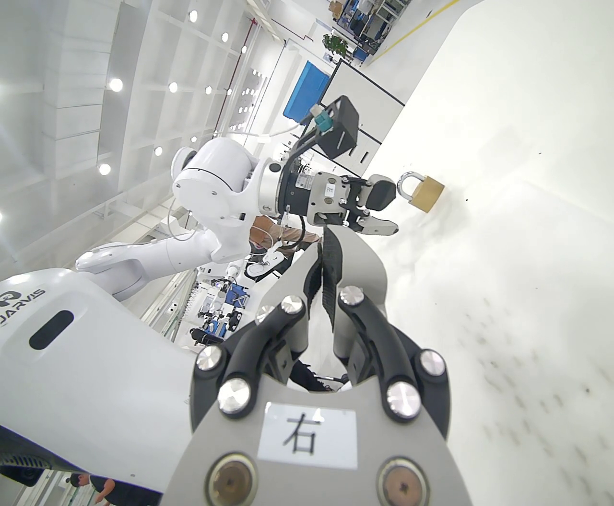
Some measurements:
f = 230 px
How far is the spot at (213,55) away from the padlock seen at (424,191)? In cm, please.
approximately 607.6 cm
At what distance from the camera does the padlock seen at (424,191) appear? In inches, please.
approximately 12.3 in
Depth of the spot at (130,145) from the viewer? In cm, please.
approximately 381.6 cm
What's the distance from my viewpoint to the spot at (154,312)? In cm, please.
approximately 468.9 cm
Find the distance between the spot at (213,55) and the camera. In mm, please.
approximately 4603 mm
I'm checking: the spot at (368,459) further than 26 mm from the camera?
yes
